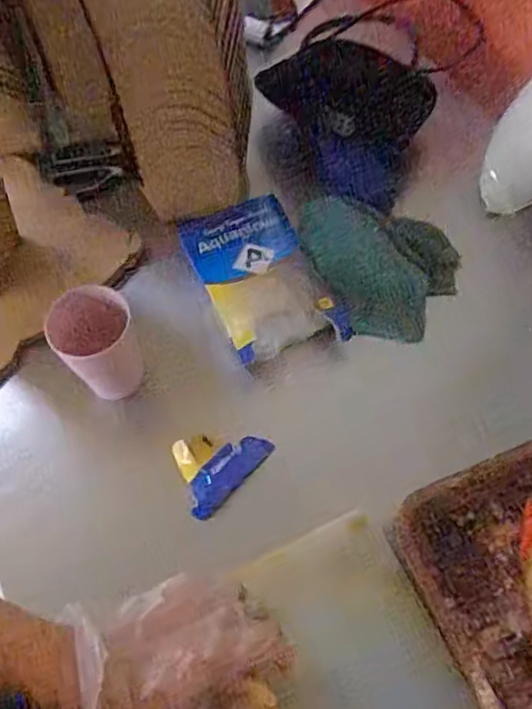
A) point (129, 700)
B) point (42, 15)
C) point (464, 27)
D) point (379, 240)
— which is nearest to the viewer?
point (129, 700)

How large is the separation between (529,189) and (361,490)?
1.554 feet

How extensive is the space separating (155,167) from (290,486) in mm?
500

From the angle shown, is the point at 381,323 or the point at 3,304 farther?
the point at 3,304

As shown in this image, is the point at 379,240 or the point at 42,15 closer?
the point at 42,15

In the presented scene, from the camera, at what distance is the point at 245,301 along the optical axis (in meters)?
0.597

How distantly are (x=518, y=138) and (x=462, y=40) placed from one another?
0.245 metres

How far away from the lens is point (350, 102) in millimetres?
691

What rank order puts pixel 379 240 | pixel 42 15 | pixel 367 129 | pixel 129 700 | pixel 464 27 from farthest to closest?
pixel 464 27 → pixel 367 129 → pixel 379 240 → pixel 42 15 → pixel 129 700

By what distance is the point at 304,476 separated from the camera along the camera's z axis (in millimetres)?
906

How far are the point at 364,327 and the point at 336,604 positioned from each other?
0.835ft

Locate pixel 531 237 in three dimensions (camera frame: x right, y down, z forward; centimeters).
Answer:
(32.3, -14.3, 75.2)

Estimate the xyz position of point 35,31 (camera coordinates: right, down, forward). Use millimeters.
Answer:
(-207, -290, 543)

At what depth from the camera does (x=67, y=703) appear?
39.1 centimetres

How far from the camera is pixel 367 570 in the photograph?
48.7 centimetres

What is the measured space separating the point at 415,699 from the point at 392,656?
32 millimetres

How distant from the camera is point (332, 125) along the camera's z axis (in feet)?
2.275

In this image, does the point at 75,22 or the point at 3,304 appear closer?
the point at 75,22

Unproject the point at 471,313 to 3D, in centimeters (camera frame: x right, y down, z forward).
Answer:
(27.1, -5.4, 81.4)

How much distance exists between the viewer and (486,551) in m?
0.509

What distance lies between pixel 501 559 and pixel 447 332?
38.4 cm

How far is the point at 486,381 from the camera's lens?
0.848m

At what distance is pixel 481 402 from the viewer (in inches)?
33.82
